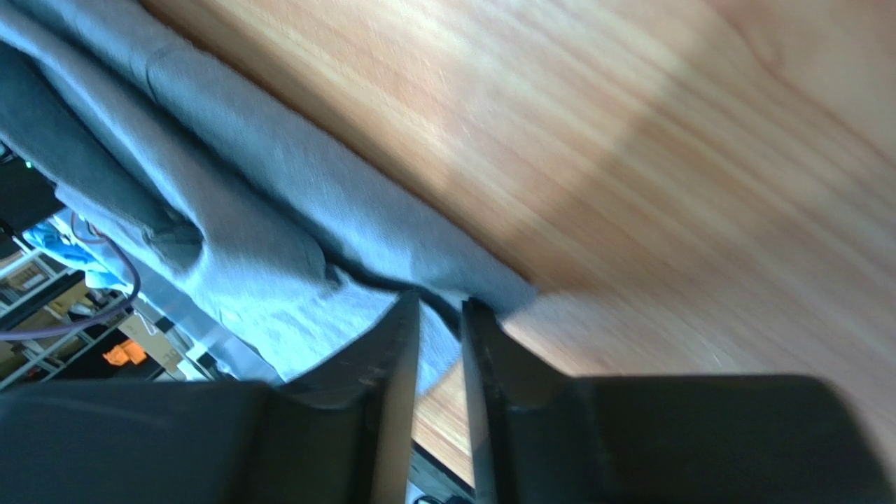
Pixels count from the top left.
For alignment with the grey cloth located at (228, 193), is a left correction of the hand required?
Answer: Yep.
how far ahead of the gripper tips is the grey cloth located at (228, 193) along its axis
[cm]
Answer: 3
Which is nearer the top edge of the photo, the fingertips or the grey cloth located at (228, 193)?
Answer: The grey cloth located at (228, 193).
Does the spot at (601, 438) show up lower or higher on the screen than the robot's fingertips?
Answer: Lower.
